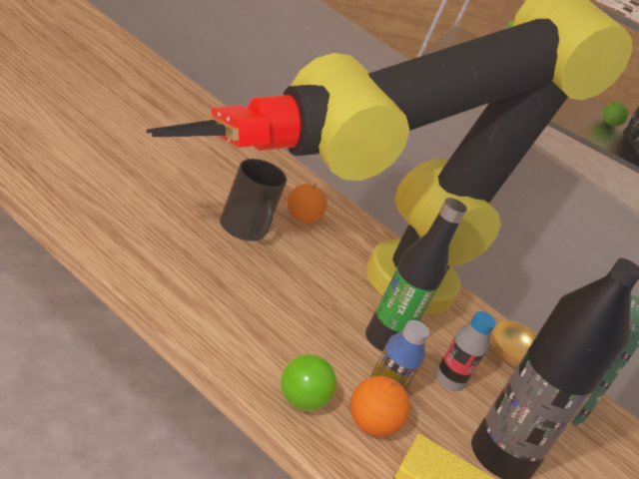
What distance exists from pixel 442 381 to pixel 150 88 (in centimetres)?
73.4

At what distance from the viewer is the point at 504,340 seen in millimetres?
1417

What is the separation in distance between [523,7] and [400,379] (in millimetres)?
506

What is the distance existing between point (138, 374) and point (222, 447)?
0.28 metres

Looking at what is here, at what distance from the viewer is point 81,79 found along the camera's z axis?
1.60m

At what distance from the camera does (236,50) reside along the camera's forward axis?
6.687 feet

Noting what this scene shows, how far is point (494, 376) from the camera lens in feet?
4.42

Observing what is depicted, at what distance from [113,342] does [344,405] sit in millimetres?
1349

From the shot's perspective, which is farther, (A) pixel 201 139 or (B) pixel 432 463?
(A) pixel 201 139

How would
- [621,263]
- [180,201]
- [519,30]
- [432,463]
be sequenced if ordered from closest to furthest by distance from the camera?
1. [621,263]
2. [432,463]
3. [519,30]
4. [180,201]

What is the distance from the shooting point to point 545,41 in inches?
47.41

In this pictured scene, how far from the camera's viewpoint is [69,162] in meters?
1.40

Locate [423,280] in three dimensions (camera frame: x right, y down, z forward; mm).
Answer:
(133, 53, 1235)

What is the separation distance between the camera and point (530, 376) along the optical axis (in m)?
1.12

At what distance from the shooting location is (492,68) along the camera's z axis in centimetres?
117.9

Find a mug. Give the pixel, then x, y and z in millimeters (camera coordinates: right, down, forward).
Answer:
[253,200], at (-93, -55, 1359)

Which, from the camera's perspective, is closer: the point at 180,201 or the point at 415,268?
the point at 415,268

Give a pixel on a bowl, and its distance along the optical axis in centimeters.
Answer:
(511, 340), 142.1 centimeters

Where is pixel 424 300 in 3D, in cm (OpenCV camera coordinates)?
(13.6, 7.9, 125.7)
